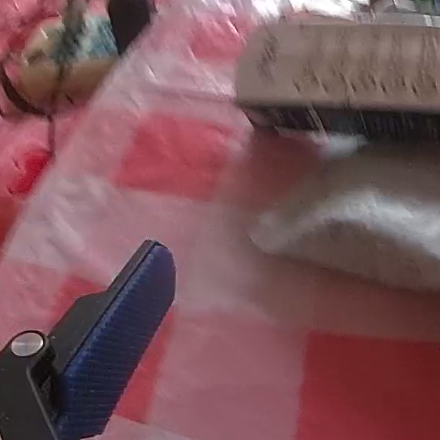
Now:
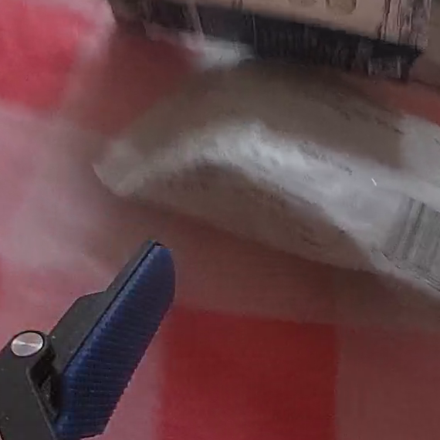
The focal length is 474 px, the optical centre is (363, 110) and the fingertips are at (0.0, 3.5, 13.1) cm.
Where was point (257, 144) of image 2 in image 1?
[372, 205]
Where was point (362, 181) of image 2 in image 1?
out of view
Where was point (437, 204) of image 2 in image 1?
out of view
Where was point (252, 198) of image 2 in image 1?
[370, 245]
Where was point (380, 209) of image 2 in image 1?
out of view
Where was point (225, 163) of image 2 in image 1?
[348, 221]
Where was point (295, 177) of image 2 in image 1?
[401, 225]
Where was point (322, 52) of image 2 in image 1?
[419, 131]
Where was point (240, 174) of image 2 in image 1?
[360, 228]
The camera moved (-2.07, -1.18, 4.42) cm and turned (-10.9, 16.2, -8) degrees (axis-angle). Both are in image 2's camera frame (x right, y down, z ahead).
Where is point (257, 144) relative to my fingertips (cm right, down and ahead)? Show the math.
Same point in image 1: (372, 205)
Lens distortion: small
With the camera's turn undone = (372, 205) rotated by (10.9, -16.2, 8) degrees = (229, 106)
Parallax in y = 106 - 144 = -38 px
Pixels from centre = 106 - 110 = -4 px
Depth = (focal length · move down - pixels from centre · move ahead) / parallax = (474 · (-1.18) - (-4) · 4.42) / (-38) = (-559.32 - (-17.68)) / (-38) = -541.64 / (-38) = 14.3 cm
Right of the camera = (x - centre x) · depth / focal length = (257 - 363) · 14.3 / 474 = -3.2 cm
Down from the camera = (y - centre y) · depth / focal length = (144 - 110) · 14.3 / 474 = 1.0 cm
From the fingertips = (right, down, depth) - fingertips = (-3.2, 1.0, 14.3) - (0.0, 3.5, 13.1) = (-3.2, -2.5, 1.2) cm
Between the fingers? no
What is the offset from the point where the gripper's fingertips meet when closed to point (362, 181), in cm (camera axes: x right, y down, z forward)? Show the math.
Same point in image 1: out of view, so can't triangulate
Depth ≈ 14.6 cm
Right of the camera = (x - centre x) · depth / focal length = (362 - 363) · 14.6 / 474 = 0.0 cm
Down from the camera = (y - centre y) · depth / focal length = (181 - 110) · 14.6 / 474 = 2.2 cm
From the fingertips = (right, down, depth) - fingertips = (0.0, 2.2, 14.6) - (0.0, 3.5, 13.1) = (0.0, -1.3, 1.5) cm
Between the fingers? no
